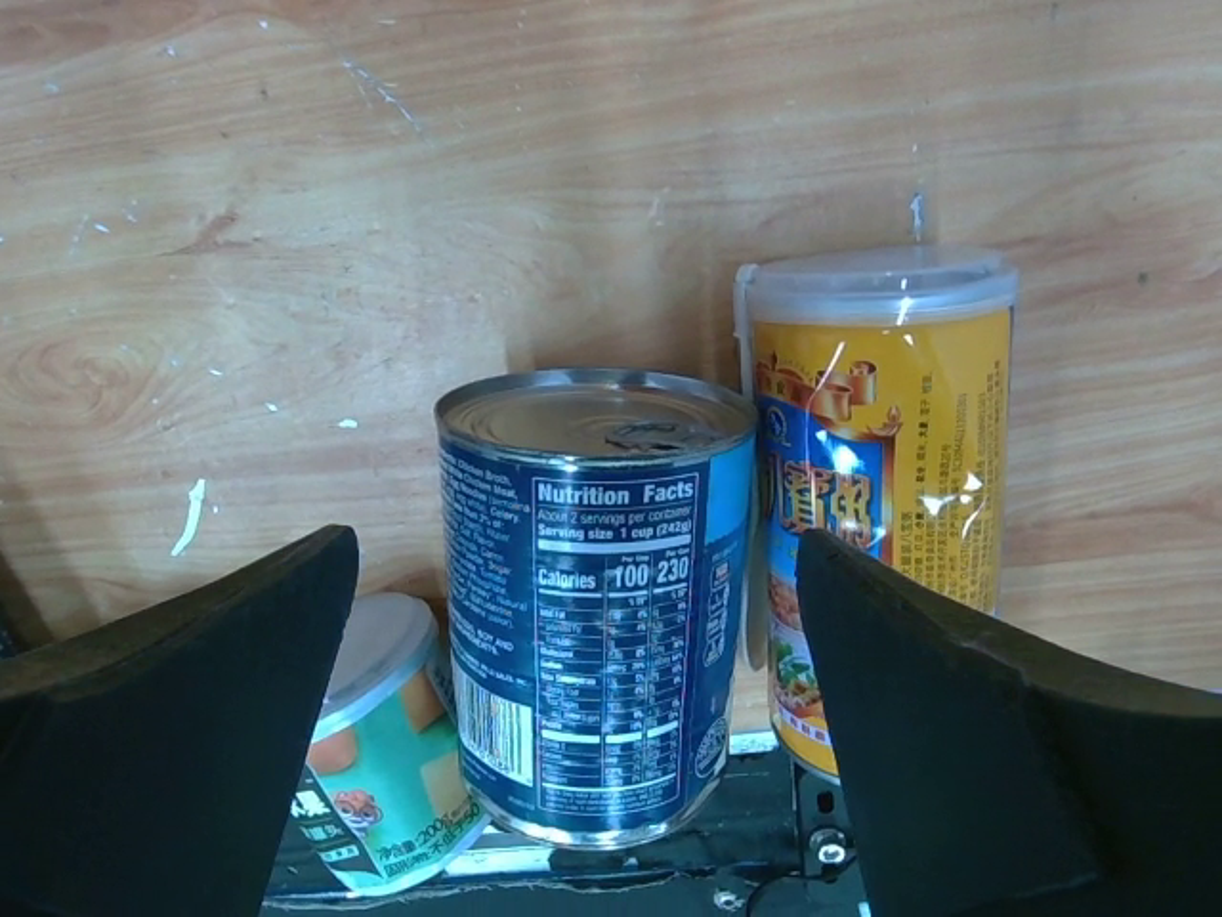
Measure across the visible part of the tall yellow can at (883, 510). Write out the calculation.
True size ≈ 6.0 cm
Endpoints: (759, 517), (1001, 504)
Apparent size = √((1001 − 759)² + (517 − 504)²) = 242 px
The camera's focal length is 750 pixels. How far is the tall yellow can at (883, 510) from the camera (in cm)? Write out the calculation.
Distance = focal length × true size ÷ apparent size = 750 × 6.0 ÷ 242 = 18.6 cm
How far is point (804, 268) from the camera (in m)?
0.190
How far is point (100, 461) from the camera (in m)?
0.257
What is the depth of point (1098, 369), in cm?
23.0
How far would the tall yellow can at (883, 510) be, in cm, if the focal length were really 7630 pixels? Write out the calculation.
Distance = focal length × true size ÷ apparent size = 7630 × 6.0 ÷ 242 = 189.2 cm
